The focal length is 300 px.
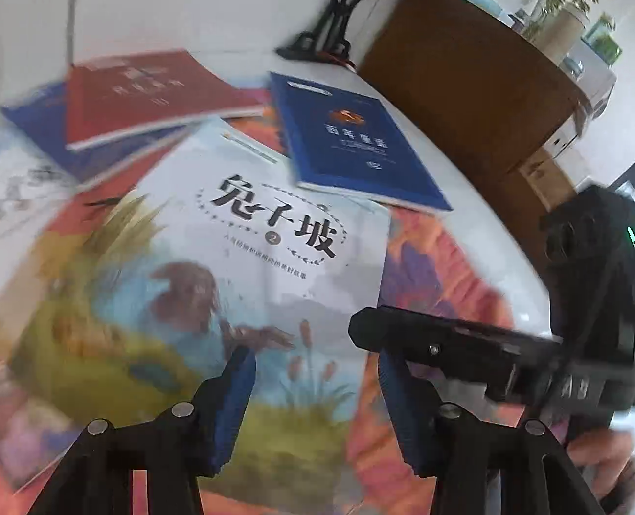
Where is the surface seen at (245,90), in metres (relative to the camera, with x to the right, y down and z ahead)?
(-0.080, -0.191, 0.298)

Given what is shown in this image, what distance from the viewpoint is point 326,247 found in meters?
0.20

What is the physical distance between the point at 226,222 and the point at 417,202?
0.18 m

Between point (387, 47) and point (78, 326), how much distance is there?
620 millimetres

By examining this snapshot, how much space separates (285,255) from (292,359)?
0.06 meters

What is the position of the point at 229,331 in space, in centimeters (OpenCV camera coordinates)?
(-4.4, 3.7, 14.3)

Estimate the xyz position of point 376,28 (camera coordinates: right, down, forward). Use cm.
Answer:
(11.7, -45.3, 45.5)

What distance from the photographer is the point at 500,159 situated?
39.6 cm

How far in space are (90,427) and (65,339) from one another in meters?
0.07

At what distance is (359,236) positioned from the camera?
0.22 metres

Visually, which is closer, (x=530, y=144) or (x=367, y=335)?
(x=367, y=335)

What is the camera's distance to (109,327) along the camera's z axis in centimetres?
11.5

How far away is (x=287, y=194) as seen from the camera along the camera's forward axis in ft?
0.68

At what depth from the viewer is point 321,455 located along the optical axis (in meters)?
0.13

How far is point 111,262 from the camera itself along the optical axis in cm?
12.9

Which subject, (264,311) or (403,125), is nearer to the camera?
(264,311)

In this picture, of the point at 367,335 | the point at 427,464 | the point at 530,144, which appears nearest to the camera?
the point at 427,464

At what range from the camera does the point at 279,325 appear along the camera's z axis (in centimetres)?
15.6

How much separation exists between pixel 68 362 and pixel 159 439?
8.3 centimetres

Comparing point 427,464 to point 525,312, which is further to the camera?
point 525,312

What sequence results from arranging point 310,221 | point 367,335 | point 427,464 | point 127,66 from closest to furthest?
point 427,464 → point 367,335 → point 310,221 → point 127,66

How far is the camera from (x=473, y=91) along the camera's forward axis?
0.39 m

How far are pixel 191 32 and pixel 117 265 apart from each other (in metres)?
0.36
